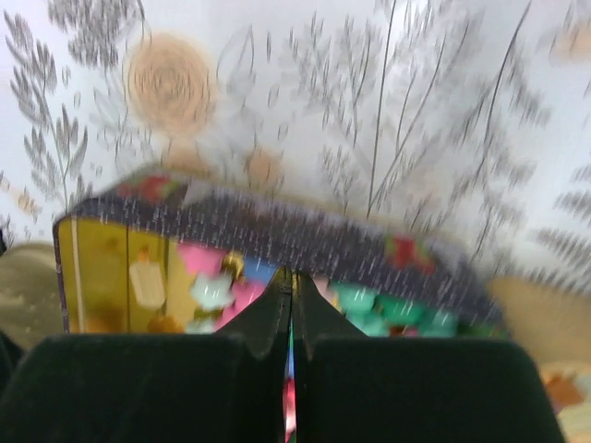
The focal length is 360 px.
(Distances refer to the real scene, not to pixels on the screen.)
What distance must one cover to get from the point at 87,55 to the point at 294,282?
13.6cm

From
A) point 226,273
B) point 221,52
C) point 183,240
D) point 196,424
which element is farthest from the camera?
point 226,273

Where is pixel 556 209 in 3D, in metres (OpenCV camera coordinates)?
(0.114, -0.007, 0.156)

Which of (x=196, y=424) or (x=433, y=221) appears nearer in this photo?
(x=196, y=424)

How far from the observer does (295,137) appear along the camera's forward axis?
16.0cm

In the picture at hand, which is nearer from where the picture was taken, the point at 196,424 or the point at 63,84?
the point at 196,424

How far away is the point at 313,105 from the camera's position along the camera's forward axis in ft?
0.50

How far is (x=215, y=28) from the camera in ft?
0.48

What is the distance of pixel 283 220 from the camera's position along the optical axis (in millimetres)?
153

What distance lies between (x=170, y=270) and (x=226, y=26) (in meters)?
0.12

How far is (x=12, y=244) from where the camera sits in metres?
0.21

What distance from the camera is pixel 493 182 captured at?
155 millimetres

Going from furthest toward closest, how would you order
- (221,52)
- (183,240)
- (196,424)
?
(221,52), (183,240), (196,424)

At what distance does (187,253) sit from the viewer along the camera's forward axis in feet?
0.56

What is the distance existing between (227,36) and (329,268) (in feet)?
0.33

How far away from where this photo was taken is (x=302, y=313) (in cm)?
9.1

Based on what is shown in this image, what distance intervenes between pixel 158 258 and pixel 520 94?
182 mm

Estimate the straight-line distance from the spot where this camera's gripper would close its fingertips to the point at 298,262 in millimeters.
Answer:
23

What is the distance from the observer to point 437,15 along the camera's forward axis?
0.13 meters

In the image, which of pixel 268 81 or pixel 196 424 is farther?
pixel 268 81

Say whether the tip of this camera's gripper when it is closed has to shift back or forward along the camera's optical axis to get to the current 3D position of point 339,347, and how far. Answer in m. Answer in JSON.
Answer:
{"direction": "back", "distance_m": 0.116}

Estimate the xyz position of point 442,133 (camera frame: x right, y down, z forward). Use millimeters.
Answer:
(61, -38, 150)

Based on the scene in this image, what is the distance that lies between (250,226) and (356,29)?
0.09 metres

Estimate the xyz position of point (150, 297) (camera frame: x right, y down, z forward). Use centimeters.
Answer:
(-8.1, 4.0, 20.2)

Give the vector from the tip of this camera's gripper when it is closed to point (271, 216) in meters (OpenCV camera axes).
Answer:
(-0.009, -0.023, 0.004)

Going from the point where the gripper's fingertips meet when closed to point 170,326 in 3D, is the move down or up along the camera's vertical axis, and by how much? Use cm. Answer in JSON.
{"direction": "down", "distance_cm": 3.9}

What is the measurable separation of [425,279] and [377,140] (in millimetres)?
62
